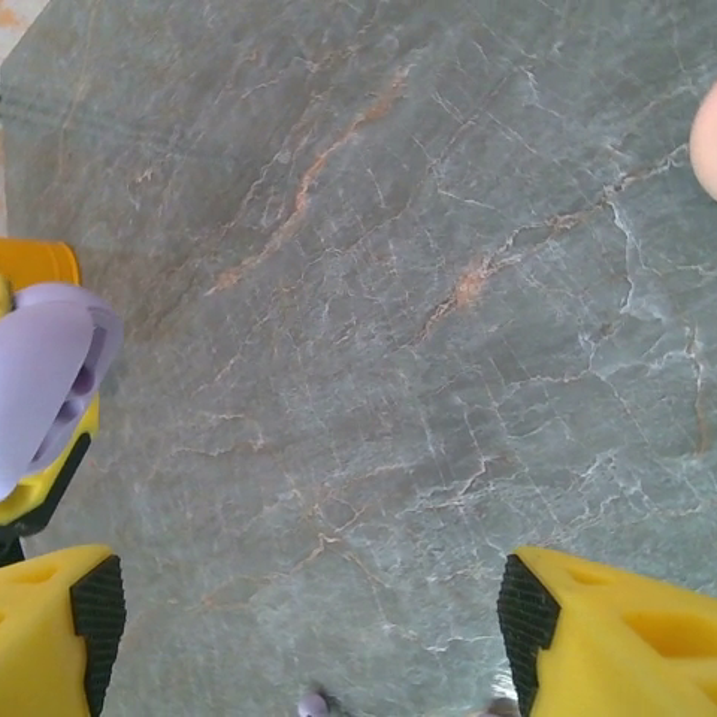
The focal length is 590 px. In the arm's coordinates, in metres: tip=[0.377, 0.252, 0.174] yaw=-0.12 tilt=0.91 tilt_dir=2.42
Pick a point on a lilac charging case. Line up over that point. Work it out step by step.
Lilac charging case: at (20, 389)
Going straight down, the gripper lands at: (636, 457)
Gap right in the image ≈ -0.059 m
Gap up in the image ≈ 0.028 m
Image right, in the arm's axes = (cos(yaw), sin(yaw)) = (cos(-0.12), sin(-0.12)) = (0.993, -0.120)
Image up, in the arm's axes = (-sin(yaw), cos(yaw)) = (0.120, 0.993)
Move = gap right × image right + gap up × image up = -0.059 × (0.993, -0.120) + 0.028 × (0.120, 0.993) = (-0.055, 0.035) m
Goal = tip + move = (0.377, 0.252) + (-0.055, 0.035) = (0.322, 0.287) m
Distance to move = √((-0.055)² + 0.035²) = 0.065 m
Lined up to begin with (within 0.02 m)? 0.065 ≥ 0.02, so no
